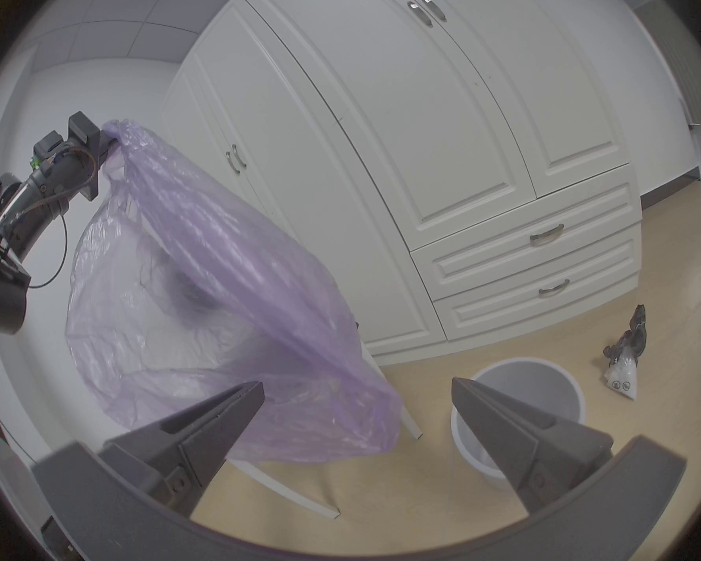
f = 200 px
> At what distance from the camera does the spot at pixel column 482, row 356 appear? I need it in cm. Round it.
About 63 cm.
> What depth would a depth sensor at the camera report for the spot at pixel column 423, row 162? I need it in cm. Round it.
Looks like 48 cm.
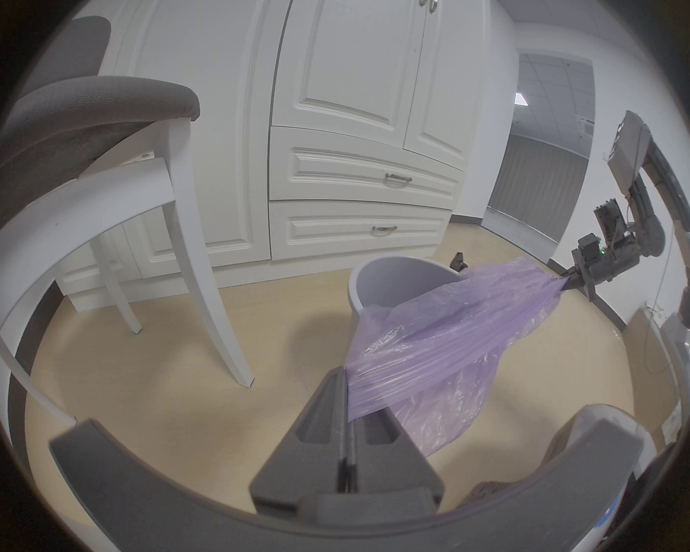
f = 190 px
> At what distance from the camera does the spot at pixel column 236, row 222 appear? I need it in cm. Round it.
About 44 cm.
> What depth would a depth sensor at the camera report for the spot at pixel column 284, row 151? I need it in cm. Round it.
Looks like 39 cm.
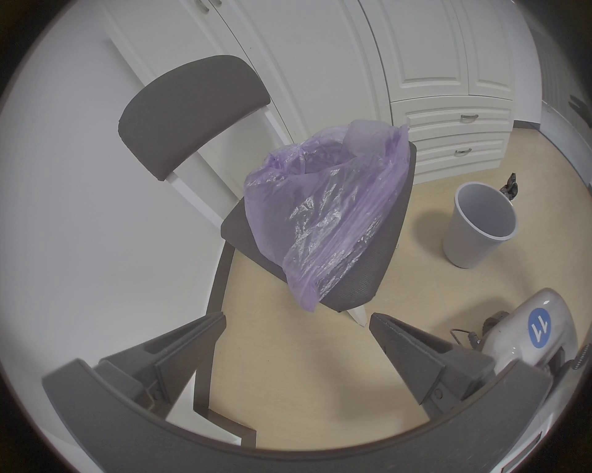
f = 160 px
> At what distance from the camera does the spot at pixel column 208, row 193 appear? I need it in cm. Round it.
About 86 cm.
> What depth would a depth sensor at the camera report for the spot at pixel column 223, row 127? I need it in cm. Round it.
Looks like 33 cm.
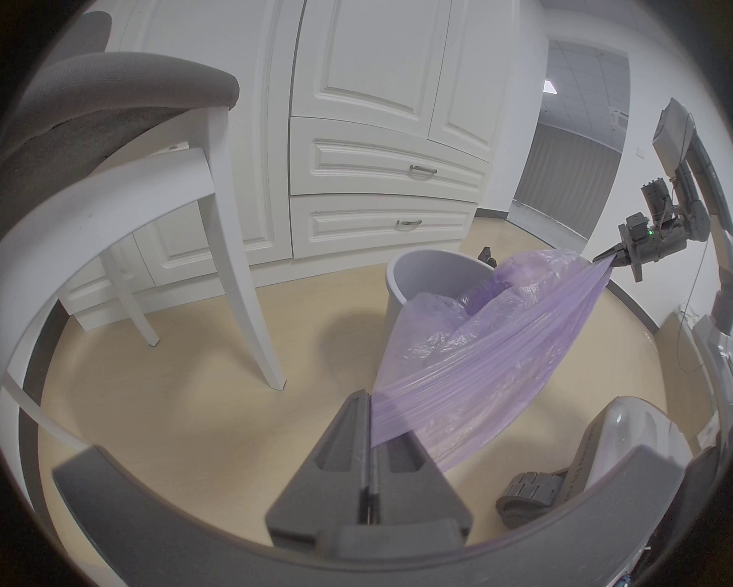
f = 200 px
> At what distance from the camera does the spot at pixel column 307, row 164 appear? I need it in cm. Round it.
About 41 cm.
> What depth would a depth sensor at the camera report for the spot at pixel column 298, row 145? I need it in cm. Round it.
Looks like 37 cm.
